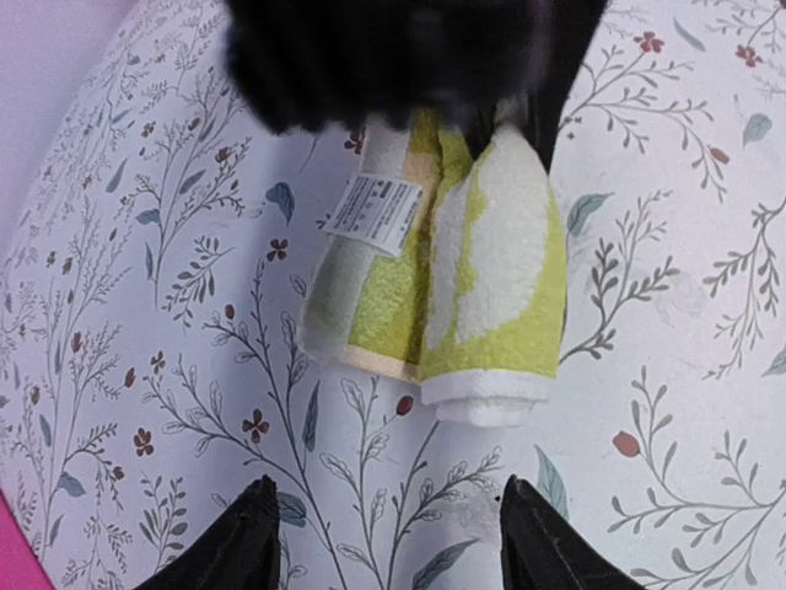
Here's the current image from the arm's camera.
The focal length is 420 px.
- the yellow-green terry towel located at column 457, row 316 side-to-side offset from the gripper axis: 17 mm to the right.
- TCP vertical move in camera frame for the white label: Up.
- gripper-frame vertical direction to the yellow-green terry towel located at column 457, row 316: Up.
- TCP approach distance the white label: 94 mm.
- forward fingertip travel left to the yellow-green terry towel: 34 mm.
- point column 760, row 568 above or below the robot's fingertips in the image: Below.
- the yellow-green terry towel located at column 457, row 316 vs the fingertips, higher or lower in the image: Higher.
